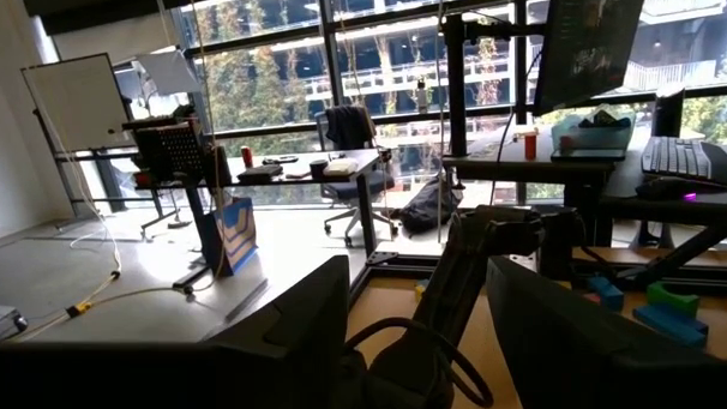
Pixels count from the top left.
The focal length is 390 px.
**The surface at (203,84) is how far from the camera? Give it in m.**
Around 3.729 meters.

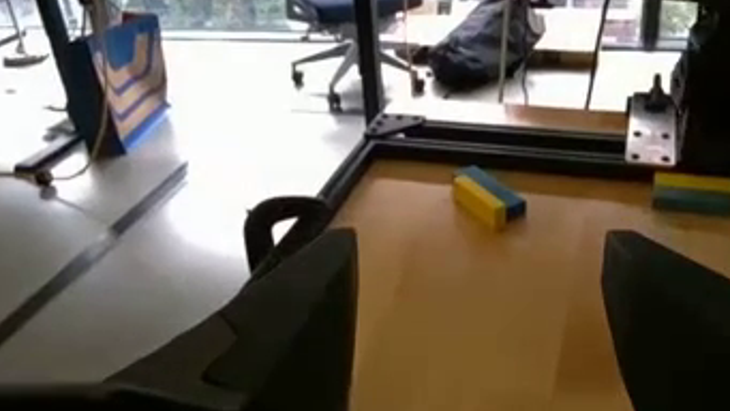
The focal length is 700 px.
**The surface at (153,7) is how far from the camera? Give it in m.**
Around 3.553 meters.

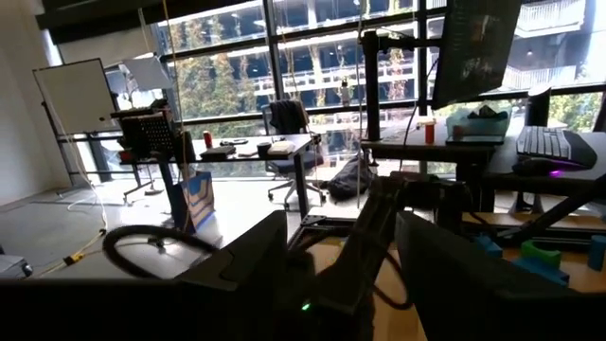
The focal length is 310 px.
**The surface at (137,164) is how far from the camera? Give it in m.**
Around 2.506 meters.

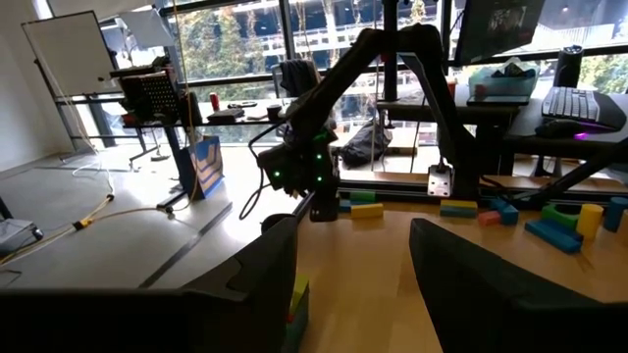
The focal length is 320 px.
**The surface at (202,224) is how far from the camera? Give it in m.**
Around 2.527 meters.

